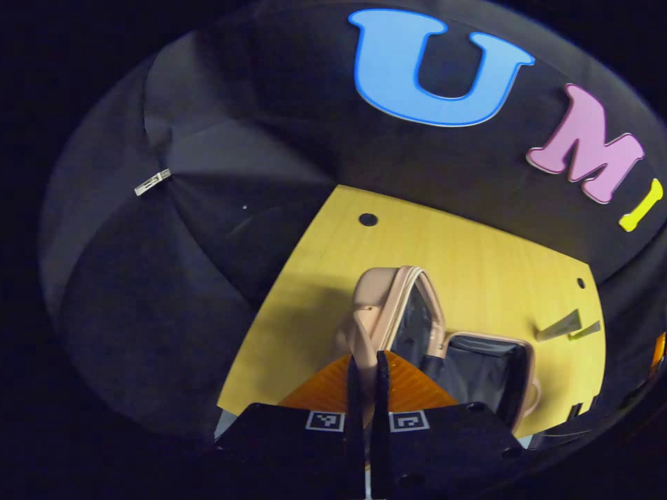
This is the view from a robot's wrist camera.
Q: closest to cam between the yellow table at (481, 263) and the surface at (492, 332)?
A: the surface at (492, 332)
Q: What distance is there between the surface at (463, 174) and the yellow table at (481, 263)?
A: approx. 28.1 cm
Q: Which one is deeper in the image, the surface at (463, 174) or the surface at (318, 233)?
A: the surface at (318, 233)
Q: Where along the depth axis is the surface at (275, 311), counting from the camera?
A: approx. 45.1 cm
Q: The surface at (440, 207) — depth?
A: approx. 60.3 cm
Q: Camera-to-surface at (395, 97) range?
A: approx. 31.8 cm
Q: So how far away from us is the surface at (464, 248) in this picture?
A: approx. 54.7 cm
